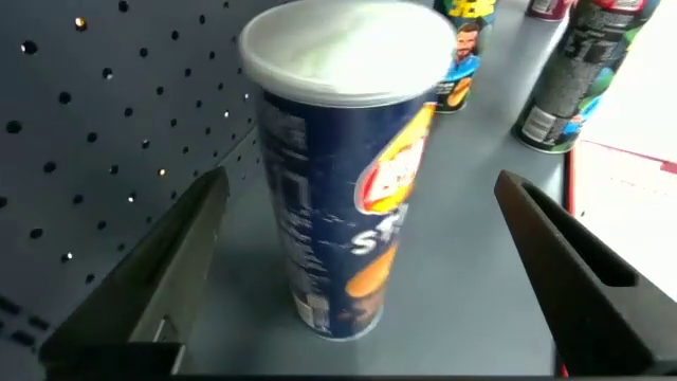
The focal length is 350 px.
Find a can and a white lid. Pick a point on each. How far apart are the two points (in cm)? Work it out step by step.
Can: at (588, 54), depth ≈ 30.5 cm
White lid: at (342, 53), depth ≈ 11.7 cm
Offset in the image plane ≈ 23.1 cm
Depth offset = 30.5 − 11.7 = 18.8 cm
Straight-line distance = √(offset in the image plane² + depth offset²) = √(23.1² + 18.8²) = 29.8 cm
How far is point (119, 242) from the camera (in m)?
0.225
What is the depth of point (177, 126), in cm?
24.5
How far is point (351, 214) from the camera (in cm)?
14.6
